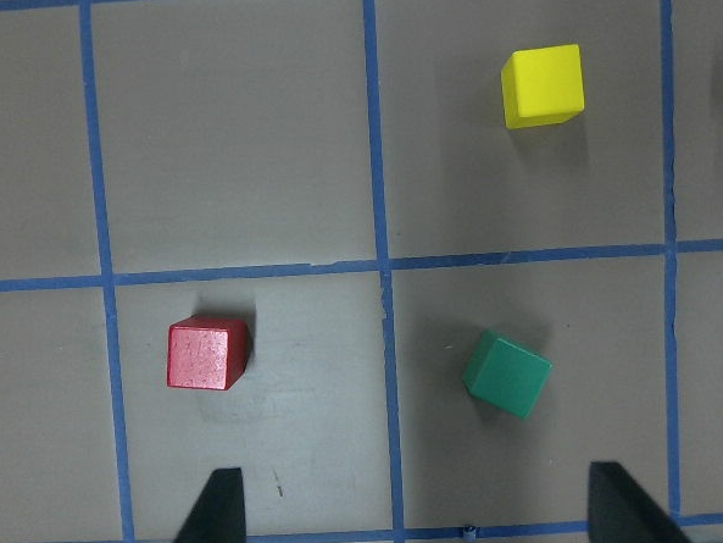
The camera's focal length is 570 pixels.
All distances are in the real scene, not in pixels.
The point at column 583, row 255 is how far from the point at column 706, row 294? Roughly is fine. 111 millimetres
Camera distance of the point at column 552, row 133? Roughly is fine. 465 millimetres
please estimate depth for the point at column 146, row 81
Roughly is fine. 473 millimetres
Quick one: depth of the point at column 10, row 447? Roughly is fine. 519 millimetres
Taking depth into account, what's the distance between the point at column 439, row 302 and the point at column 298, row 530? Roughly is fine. 244 millimetres
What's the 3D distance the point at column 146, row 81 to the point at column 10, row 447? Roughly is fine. 348 millimetres
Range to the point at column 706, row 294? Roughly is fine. 477 millimetres
